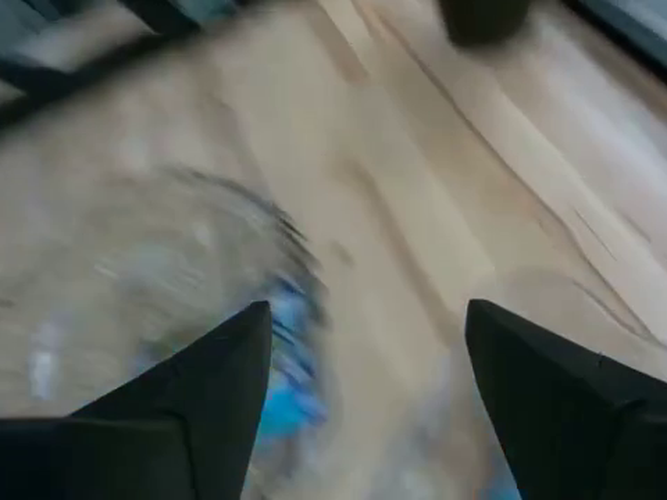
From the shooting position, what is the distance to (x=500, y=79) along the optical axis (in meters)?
0.39

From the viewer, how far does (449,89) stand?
40.1cm

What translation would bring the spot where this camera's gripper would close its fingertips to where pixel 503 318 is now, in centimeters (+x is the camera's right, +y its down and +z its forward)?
(2.4, -0.3, -1.5)

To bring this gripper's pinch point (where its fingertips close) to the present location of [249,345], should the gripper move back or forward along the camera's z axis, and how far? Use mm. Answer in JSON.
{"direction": "back", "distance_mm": 26}

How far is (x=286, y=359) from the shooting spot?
29.6 centimetres

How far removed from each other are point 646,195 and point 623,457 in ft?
1.02

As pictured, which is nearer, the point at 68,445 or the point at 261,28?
the point at 68,445

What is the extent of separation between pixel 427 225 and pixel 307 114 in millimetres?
174

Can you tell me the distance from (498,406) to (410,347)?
21.6cm

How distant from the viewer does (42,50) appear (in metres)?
0.63

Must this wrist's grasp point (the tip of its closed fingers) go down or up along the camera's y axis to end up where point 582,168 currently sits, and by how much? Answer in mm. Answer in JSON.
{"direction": "up", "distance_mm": 77}

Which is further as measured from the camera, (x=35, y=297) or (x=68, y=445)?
(x=35, y=297)

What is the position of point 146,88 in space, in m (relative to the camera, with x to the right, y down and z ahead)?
(-0.222, -0.193, 0.537)

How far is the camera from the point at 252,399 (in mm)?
87

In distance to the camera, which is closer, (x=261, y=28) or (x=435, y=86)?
(x=435, y=86)

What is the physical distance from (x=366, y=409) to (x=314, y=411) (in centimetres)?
3.3

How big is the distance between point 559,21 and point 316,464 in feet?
1.37

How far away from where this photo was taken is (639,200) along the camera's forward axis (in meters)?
0.31

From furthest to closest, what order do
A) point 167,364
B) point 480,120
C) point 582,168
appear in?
1. point 480,120
2. point 582,168
3. point 167,364

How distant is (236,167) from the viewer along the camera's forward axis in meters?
0.43

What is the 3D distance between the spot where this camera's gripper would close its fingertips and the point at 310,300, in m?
0.23

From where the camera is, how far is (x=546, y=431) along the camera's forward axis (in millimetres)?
75

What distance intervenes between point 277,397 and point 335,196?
0.567 feet

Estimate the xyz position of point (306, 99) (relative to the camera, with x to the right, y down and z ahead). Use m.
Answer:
(-0.027, -0.149, 0.448)

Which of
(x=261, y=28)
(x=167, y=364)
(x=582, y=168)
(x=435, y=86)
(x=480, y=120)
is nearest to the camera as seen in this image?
(x=167, y=364)

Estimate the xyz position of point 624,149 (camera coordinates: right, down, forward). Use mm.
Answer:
(213, -74, 326)

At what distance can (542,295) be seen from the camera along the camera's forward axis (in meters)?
0.29
